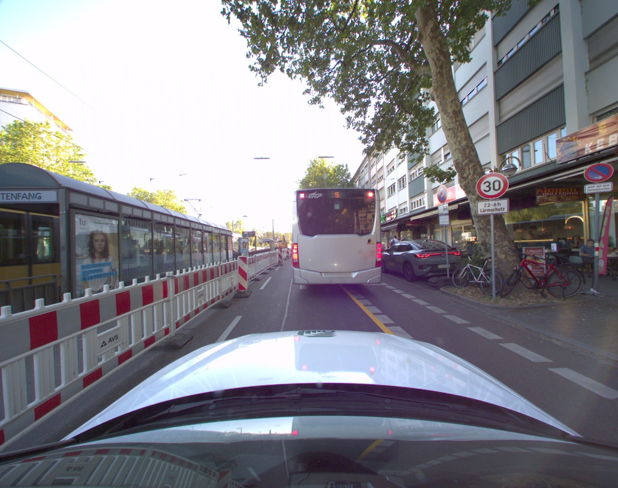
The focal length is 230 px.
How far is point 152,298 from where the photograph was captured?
3.24 m

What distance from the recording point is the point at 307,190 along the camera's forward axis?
21.3 feet

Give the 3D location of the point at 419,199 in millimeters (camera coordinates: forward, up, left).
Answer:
(21090, 3930, -9716)

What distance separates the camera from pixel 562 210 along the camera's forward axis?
1372 cm

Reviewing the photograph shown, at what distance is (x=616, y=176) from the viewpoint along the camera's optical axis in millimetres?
7638

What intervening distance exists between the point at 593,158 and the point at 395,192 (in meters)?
21.4

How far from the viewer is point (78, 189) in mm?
5006

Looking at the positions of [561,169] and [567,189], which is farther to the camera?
[567,189]

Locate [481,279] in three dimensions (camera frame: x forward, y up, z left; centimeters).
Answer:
(612, -96, -446)

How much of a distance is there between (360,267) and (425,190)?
1599 centimetres

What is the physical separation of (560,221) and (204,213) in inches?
1993

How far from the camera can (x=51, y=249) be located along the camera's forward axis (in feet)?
20.8

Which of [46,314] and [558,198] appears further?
[558,198]

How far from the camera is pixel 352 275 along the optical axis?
6386 millimetres

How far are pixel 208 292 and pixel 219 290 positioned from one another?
2.19ft

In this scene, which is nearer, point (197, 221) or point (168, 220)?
point (168, 220)

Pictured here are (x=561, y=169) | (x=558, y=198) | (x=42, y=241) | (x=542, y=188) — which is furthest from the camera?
(x=542, y=188)

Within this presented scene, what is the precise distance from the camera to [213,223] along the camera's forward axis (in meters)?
14.4

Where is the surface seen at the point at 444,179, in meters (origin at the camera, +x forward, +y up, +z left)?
(7.13, 1.92, -4.03)

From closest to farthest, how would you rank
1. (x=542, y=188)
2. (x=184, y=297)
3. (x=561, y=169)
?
(x=184, y=297) → (x=561, y=169) → (x=542, y=188)

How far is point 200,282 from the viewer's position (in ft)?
15.5

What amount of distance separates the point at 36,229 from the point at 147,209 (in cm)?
269

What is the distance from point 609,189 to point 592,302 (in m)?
5.91
